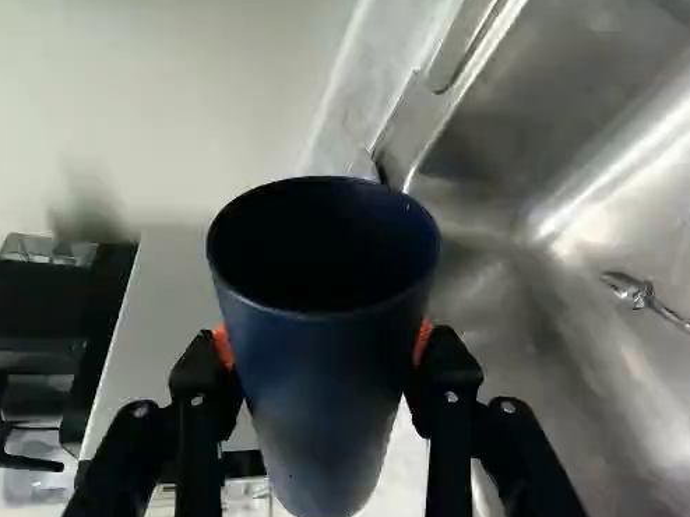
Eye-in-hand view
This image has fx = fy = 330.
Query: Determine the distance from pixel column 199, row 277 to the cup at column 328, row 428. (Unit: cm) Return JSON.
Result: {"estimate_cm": 44.0}
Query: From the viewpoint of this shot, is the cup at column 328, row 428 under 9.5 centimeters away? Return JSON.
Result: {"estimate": false}
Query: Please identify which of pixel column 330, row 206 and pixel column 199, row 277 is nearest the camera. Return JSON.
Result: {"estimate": "pixel column 330, row 206"}
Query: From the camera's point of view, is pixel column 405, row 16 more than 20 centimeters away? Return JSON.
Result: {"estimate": true}
